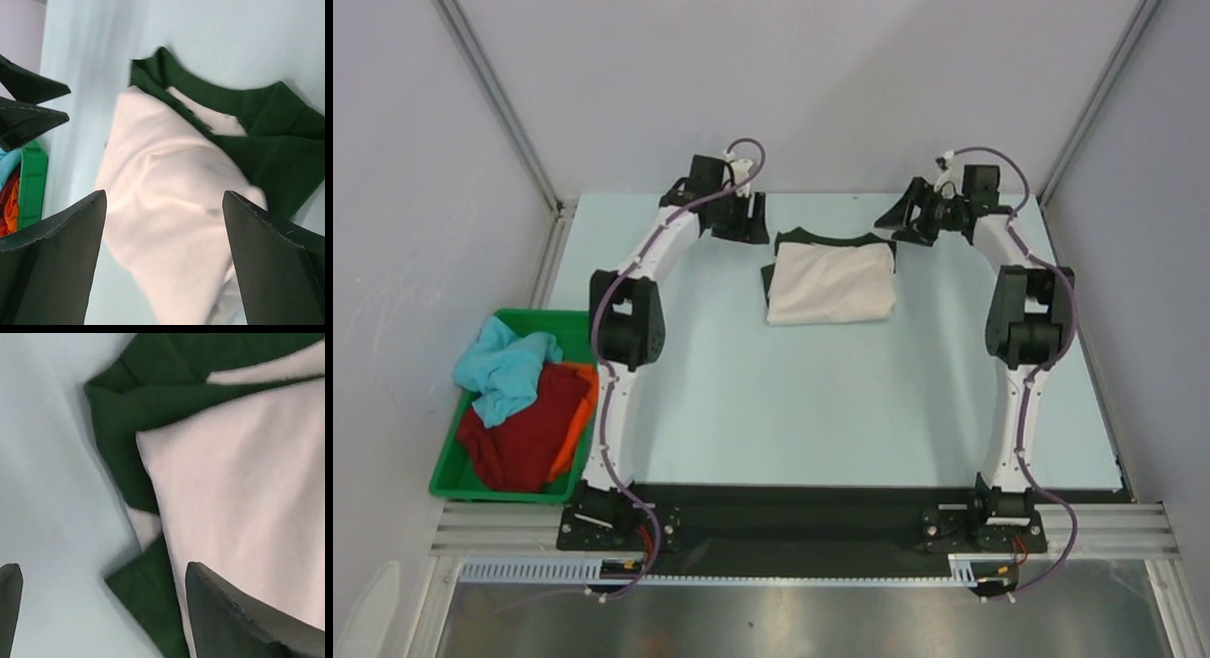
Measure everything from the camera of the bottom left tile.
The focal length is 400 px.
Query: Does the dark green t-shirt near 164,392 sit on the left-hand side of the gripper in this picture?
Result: No
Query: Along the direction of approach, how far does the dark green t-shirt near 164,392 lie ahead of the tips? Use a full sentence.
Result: The axial distance from the jaws to the dark green t-shirt near 164,392 is 11.7 cm.
